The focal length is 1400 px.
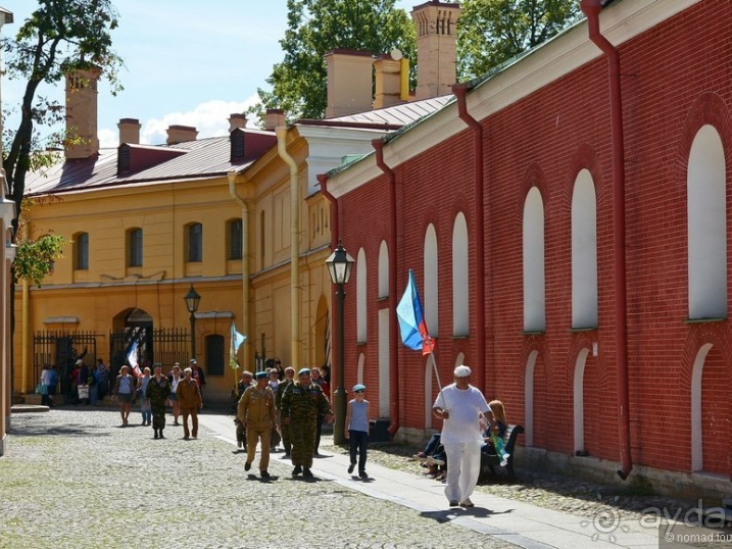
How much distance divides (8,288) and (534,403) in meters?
14.3

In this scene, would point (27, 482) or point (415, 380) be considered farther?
point (415, 380)

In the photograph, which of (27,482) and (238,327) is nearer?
(27,482)

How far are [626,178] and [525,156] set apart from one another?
12.0 feet

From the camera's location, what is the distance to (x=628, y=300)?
15.8 metres

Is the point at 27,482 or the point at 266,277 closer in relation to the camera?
the point at 27,482

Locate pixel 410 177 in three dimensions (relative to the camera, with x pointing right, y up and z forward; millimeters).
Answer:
(825, 1792, 25656)

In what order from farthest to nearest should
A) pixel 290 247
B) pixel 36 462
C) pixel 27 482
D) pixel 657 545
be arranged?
1. pixel 290 247
2. pixel 36 462
3. pixel 27 482
4. pixel 657 545

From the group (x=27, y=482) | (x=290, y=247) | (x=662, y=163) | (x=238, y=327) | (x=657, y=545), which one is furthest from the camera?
(x=238, y=327)

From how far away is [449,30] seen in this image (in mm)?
48594

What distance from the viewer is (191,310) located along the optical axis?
3872 cm

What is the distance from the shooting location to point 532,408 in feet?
64.1

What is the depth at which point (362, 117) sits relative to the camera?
4069cm

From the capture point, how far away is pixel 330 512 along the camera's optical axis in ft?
47.1

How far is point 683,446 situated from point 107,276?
4073 cm

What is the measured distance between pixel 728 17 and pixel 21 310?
145 ft

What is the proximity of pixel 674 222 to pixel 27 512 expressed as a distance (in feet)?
24.5

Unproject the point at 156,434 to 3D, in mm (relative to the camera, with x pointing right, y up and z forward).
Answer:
(-4300, -3283, 28688)

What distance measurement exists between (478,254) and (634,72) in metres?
5.90

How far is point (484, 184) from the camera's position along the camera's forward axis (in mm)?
21266

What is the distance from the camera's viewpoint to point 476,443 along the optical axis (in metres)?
14.6

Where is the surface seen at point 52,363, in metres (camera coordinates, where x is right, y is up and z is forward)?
(-11.68, -3.33, 52.03)

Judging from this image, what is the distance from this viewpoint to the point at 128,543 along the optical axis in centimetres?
1192
